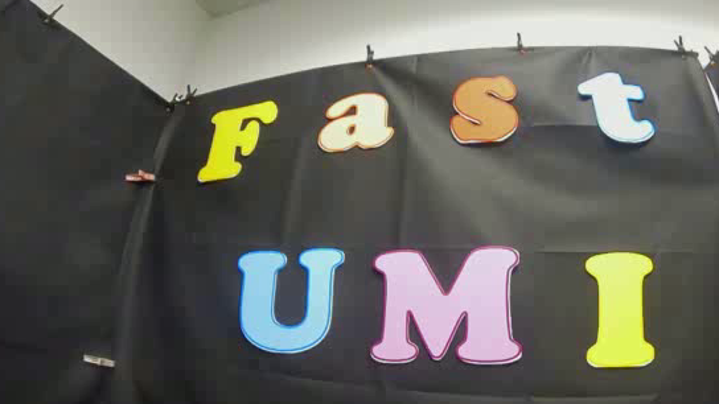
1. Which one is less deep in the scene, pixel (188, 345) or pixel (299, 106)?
Pixel (188, 345)
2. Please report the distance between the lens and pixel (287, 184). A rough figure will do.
130 cm
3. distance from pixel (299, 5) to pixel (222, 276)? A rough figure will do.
184 cm
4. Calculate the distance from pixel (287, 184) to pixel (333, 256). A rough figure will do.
32 cm
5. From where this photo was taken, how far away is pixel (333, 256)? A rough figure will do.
115 cm
